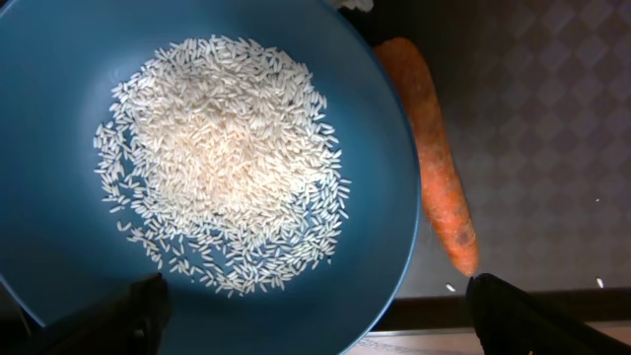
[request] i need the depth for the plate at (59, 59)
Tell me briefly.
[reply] About 14.5 centimetres.
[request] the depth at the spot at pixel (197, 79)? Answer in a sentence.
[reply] It's 16.2 centimetres away.
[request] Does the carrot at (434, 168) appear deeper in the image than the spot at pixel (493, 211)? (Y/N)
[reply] N
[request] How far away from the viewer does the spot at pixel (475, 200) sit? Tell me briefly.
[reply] Around 17.9 centimetres.
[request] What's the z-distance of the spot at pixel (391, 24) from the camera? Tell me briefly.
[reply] Maybe 15.9 centimetres.
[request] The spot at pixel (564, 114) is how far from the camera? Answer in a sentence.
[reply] Its depth is about 16.6 centimetres.
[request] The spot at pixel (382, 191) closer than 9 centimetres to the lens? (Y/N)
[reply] N
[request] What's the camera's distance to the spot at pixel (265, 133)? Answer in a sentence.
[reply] The spot at pixel (265, 133) sits about 16.6 centimetres away.
